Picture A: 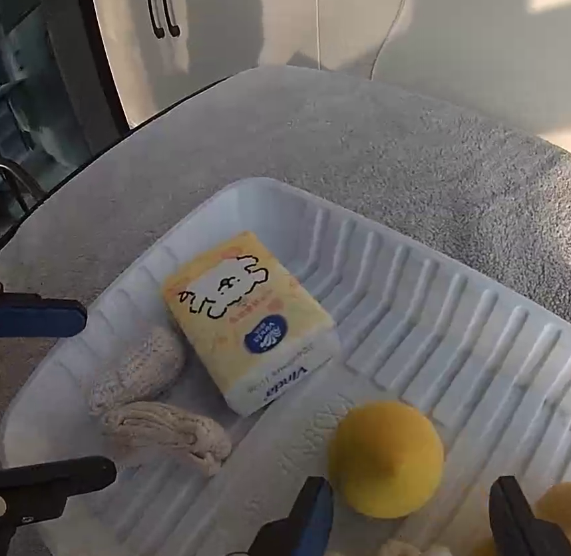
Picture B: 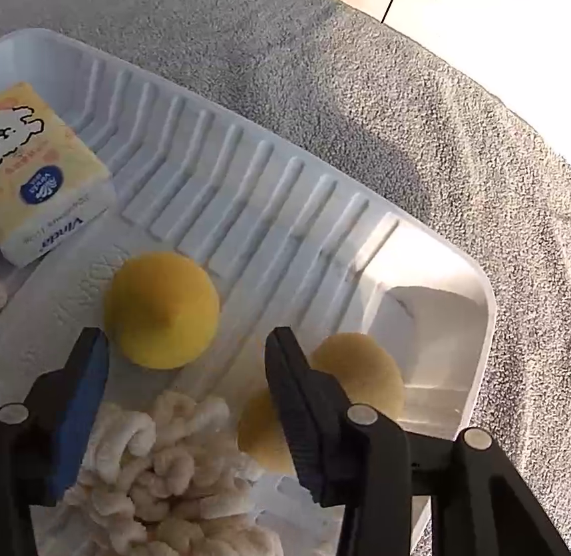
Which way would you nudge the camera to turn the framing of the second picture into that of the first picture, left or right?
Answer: Left
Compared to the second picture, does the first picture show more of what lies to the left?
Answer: Yes
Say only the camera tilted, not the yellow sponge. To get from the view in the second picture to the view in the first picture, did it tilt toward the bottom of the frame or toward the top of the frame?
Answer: Toward the top of the frame
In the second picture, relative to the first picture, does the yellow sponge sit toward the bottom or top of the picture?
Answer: Top
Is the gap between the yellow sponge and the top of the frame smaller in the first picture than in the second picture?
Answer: No
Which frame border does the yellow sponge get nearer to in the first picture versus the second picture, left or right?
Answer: Right
